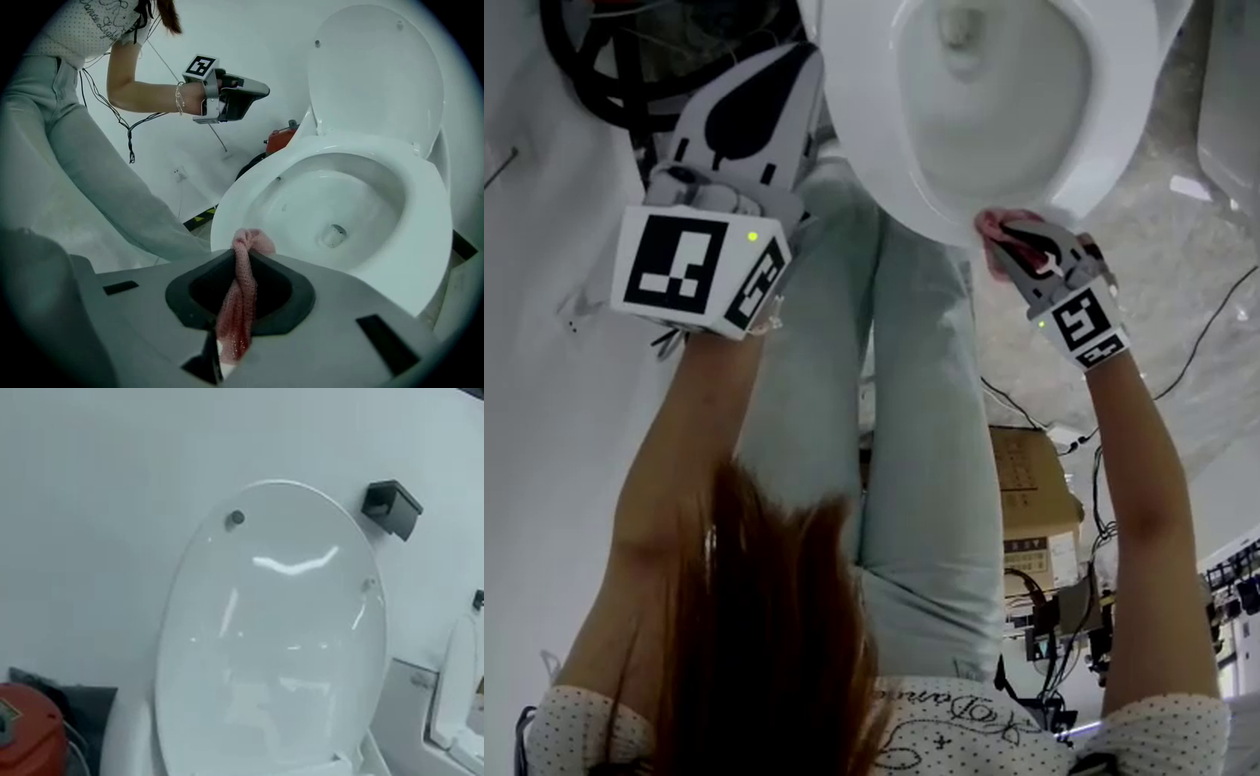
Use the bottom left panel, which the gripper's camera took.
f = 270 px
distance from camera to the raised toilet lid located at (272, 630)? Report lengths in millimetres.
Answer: 348 millimetres
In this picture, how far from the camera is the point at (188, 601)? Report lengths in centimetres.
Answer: 27.8 centimetres
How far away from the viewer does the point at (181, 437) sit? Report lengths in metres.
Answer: 0.614 metres
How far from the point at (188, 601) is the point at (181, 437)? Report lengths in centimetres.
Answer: 49.4 centimetres
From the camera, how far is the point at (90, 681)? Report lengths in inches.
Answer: 21.2 inches
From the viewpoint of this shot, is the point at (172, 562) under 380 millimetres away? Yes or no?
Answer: no
